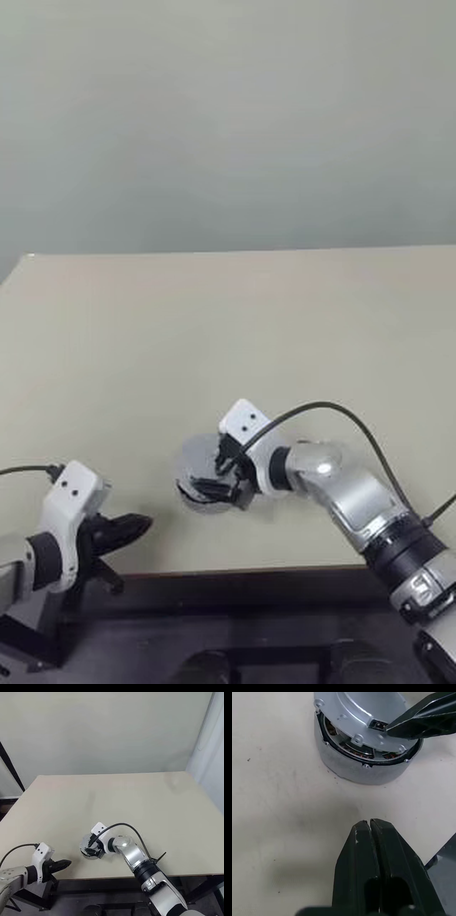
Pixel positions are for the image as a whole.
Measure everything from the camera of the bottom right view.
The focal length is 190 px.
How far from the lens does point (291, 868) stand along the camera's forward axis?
0.114 m

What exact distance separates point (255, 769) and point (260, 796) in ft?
0.073

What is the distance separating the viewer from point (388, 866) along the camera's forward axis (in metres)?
0.062

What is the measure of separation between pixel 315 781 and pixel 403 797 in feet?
0.236

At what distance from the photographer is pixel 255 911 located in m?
0.102

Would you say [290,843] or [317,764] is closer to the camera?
[290,843]

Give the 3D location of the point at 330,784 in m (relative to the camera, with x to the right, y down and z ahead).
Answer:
(-0.010, -0.015, 0.144)

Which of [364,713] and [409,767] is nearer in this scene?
[364,713]

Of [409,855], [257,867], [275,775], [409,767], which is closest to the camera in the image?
[409,855]

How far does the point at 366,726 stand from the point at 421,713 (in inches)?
1.25

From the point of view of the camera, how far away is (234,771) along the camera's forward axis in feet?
0.436

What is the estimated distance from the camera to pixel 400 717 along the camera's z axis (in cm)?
10.8

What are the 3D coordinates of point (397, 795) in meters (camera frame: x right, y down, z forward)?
(0.043, -0.007, 0.152)

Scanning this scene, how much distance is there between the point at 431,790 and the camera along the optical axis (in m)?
0.161

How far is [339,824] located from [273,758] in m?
0.070

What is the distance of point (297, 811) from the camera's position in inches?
5.11

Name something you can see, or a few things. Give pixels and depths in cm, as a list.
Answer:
- motor housing (362, 770): 13.5 cm

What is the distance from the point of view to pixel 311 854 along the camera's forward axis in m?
0.119
